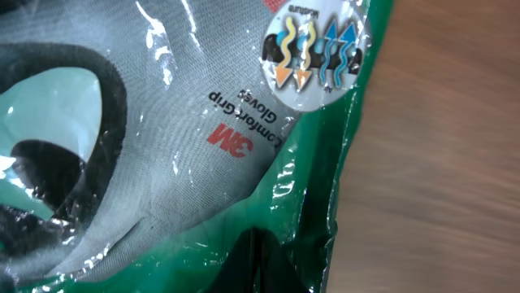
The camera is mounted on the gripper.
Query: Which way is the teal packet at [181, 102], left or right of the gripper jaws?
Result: Going by the photo, left.
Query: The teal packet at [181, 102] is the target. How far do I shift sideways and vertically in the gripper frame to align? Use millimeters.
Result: Move the gripper 25 mm left and 48 mm up.
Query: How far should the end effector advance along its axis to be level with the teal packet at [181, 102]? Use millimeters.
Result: 13 mm forward.
